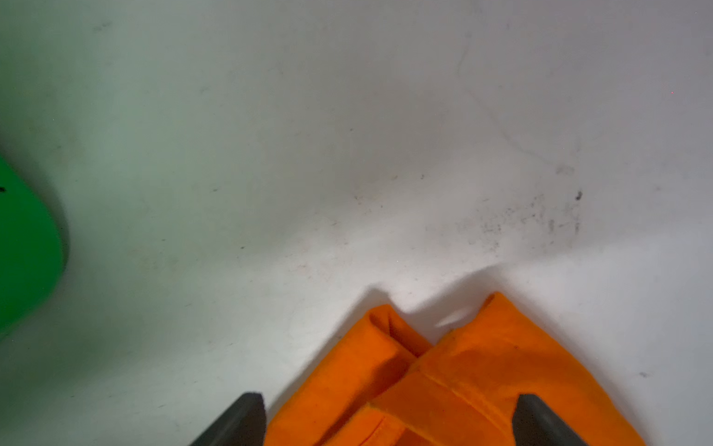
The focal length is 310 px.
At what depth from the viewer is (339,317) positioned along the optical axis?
14.2cm

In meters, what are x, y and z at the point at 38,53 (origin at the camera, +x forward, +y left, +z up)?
(0.141, 0.129, 0.064)

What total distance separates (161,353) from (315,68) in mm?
146

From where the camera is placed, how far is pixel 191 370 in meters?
0.161

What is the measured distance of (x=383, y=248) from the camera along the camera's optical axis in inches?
5.21

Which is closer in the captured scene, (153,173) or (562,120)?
(562,120)

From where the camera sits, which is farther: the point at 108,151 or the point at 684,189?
the point at 108,151

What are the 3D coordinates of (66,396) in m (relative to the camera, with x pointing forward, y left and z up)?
(0.177, 0.153, -0.086)

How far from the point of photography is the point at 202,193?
141mm

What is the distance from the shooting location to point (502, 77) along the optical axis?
11.3 centimetres

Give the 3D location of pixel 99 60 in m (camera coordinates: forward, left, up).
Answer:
(0.137, 0.103, 0.061)

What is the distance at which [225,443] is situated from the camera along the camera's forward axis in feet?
0.261

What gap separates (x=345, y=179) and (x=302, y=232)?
29 mm

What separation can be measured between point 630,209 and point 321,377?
0.142 metres

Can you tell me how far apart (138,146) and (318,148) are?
0.257 feet

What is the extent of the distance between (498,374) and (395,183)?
0.264ft

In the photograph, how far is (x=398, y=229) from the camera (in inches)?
5.11

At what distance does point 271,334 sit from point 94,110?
11.6cm

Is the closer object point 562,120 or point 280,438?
point 562,120

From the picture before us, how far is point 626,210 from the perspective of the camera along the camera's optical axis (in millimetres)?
115

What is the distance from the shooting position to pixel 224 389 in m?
0.161
